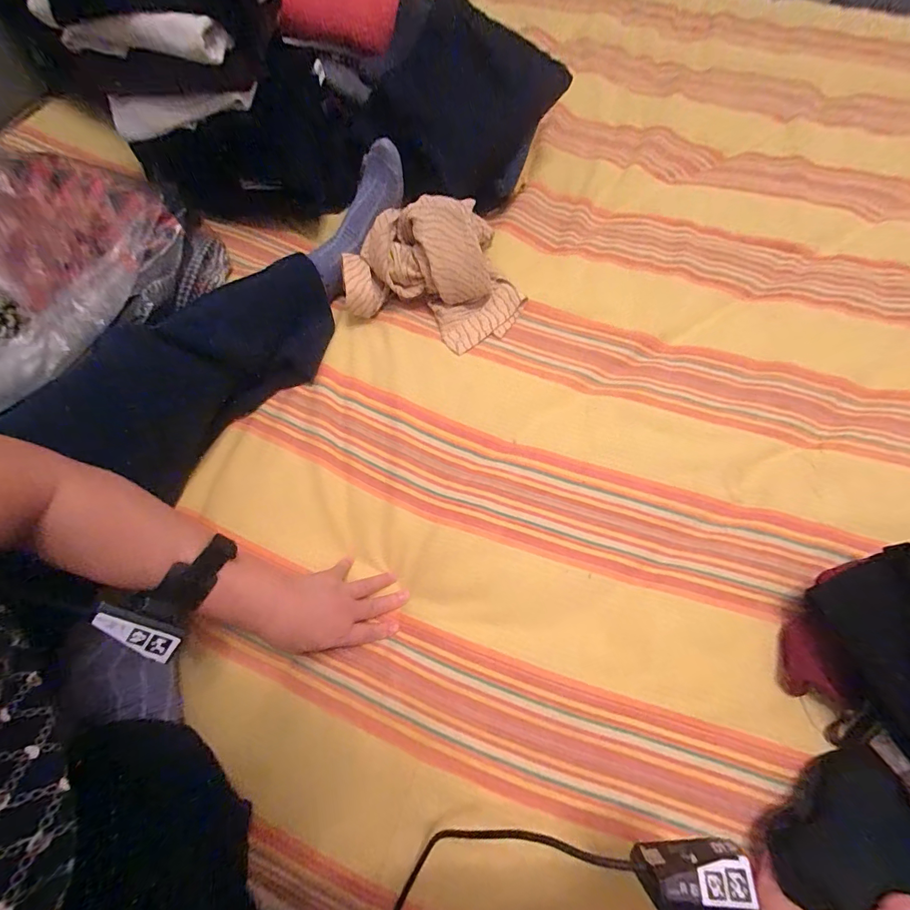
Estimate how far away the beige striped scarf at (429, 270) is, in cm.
54.4
